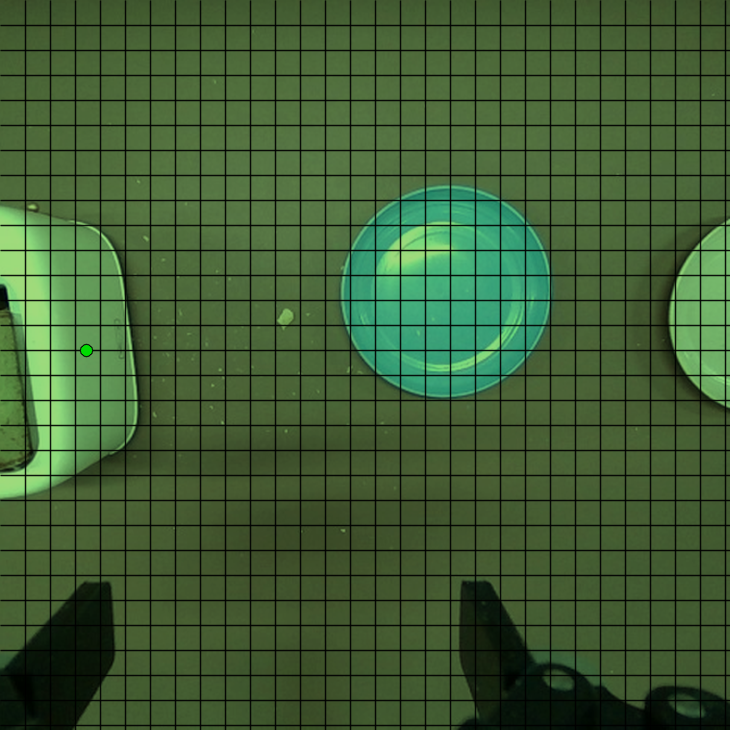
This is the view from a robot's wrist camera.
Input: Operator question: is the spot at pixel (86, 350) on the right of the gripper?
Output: no
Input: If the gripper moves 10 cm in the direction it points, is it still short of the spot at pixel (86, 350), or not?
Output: yes
